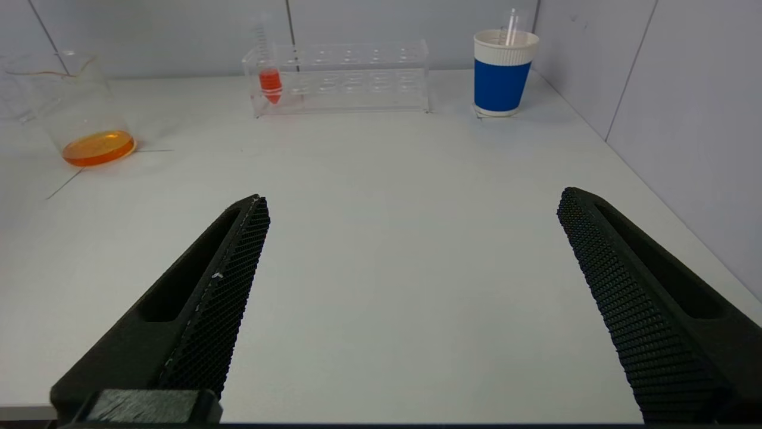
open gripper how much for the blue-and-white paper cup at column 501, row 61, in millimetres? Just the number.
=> 63
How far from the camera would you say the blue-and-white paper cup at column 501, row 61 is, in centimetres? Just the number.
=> 45.1
